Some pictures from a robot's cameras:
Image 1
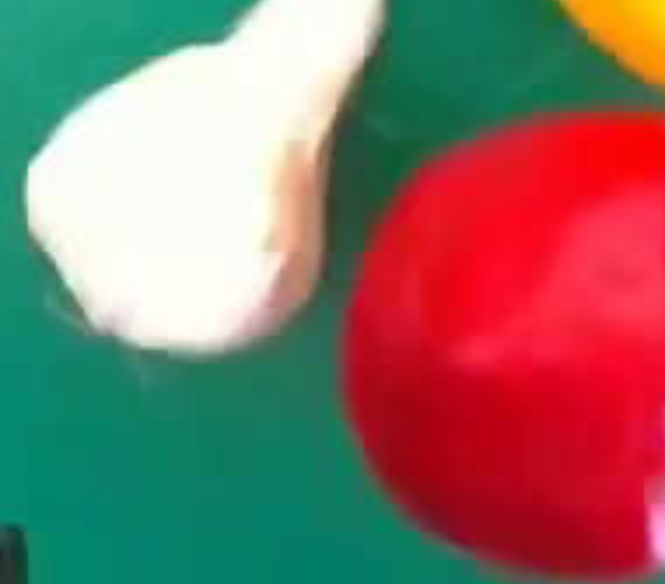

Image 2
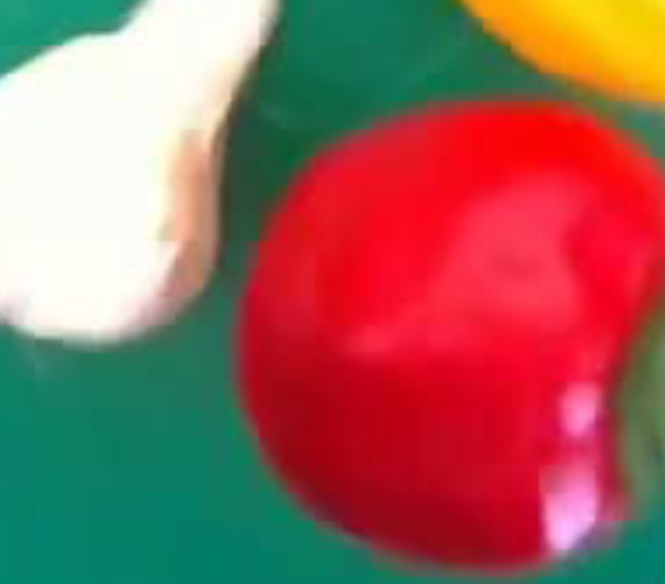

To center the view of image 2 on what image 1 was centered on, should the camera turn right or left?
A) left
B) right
A

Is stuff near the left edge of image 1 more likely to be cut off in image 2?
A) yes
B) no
A

